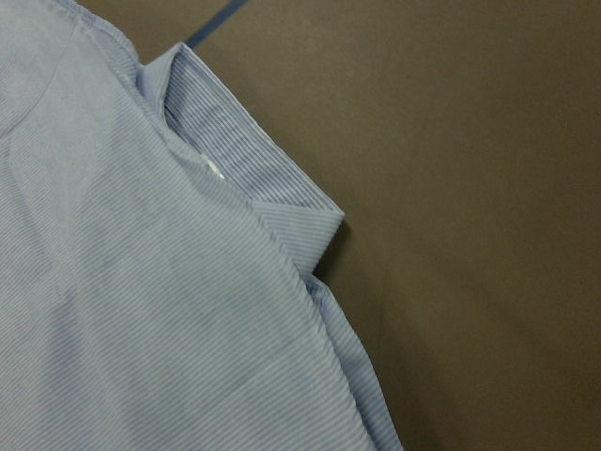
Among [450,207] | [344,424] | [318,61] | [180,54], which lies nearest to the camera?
[344,424]

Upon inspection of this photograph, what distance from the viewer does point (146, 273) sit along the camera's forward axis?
0.845 feet

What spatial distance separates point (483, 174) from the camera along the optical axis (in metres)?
0.224

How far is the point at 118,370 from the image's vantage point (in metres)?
0.240

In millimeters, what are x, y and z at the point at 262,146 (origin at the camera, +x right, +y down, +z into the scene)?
(-23, -46, 258)

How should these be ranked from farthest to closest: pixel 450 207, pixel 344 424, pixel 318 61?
pixel 318 61 > pixel 450 207 > pixel 344 424

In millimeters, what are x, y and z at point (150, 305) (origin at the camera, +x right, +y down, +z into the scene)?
(-86, 47, 248)

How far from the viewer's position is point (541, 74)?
228 millimetres

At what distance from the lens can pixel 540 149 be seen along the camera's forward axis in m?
0.219

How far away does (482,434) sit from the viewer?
19.6 cm

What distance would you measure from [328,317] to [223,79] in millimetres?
167

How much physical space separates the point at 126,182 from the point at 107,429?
14.4 cm

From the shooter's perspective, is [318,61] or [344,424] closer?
[344,424]

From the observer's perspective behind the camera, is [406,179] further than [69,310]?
No

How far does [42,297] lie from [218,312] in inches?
5.36

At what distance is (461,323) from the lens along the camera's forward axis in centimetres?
20.9

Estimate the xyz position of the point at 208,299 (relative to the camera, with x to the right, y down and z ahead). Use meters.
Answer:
(-0.049, 0.040, 0.230)

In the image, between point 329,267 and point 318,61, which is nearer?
point 329,267

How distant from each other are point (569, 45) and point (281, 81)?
16.0 centimetres

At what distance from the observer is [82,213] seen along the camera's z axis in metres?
0.284

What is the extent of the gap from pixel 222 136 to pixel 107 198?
0.279 feet

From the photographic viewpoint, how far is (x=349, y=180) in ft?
0.799

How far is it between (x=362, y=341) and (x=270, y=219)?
80 millimetres
